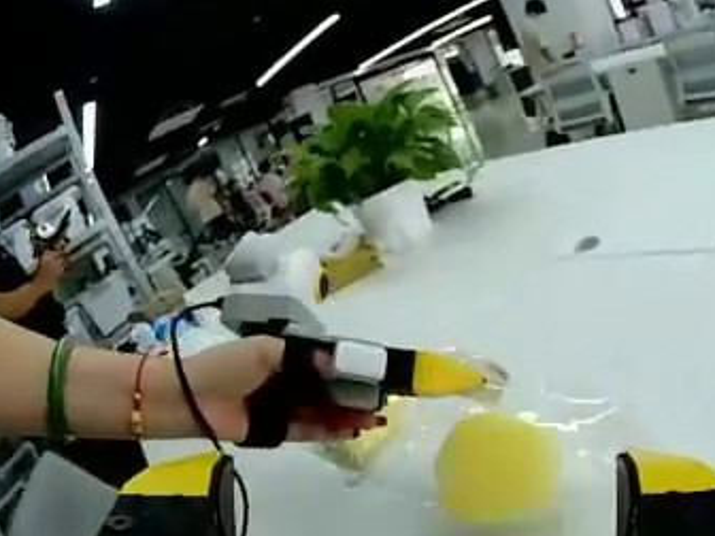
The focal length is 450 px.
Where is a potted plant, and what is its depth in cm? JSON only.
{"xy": [367, 158], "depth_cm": 81.2}
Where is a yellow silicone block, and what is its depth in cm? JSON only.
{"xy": [494, 462], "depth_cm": 26.1}
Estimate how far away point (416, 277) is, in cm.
76.1
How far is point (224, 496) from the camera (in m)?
0.088
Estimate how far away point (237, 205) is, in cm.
554.0
